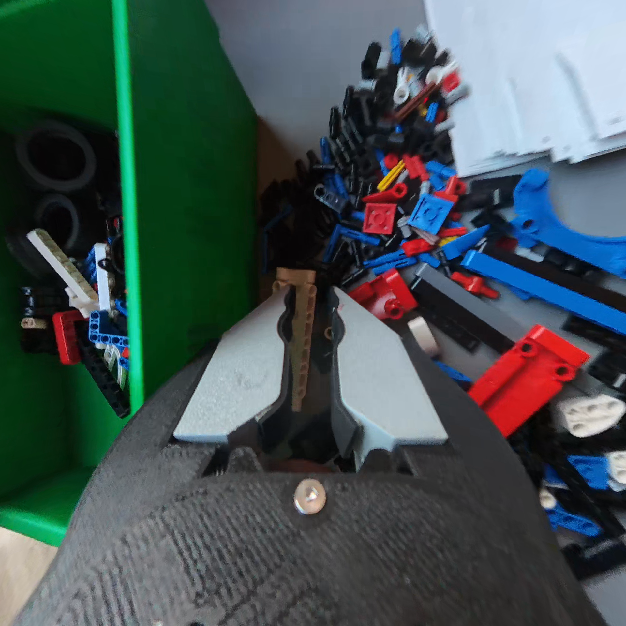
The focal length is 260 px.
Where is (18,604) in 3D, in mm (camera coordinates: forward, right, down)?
(1428, -1604, 1588)

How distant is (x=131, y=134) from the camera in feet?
0.23

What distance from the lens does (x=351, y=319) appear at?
0.345 feet

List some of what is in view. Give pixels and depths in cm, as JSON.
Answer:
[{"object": "green bin", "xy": [189, 203], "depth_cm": 9.8}, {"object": "tan beam", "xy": [302, 335], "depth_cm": 16.1}]

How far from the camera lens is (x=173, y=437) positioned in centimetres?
6.4

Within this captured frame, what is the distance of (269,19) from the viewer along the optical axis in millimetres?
162

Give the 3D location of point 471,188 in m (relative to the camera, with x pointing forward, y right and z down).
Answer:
(0.137, 0.083, -0.065)

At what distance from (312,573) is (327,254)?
140 mm

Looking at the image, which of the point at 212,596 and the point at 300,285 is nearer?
the point at 212,596

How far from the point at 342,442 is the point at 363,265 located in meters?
0.10

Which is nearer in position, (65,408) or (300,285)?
(300,285)

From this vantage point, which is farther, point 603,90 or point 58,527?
point 58,527

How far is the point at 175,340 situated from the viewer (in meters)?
0.09

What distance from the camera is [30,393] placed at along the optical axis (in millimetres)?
206

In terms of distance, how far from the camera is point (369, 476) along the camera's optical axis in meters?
0.05

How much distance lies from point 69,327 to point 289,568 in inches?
9.15

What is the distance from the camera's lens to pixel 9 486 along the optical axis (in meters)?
0.20

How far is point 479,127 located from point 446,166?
21mm
